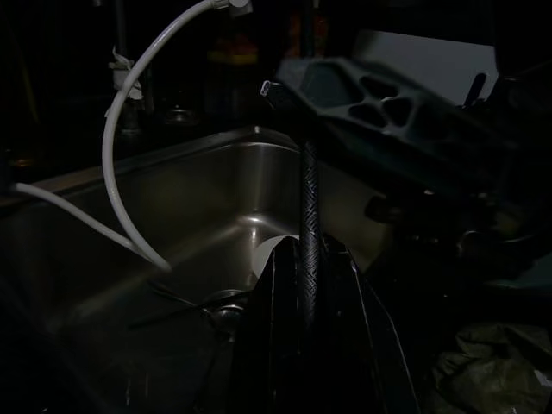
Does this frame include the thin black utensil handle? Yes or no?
Yes.

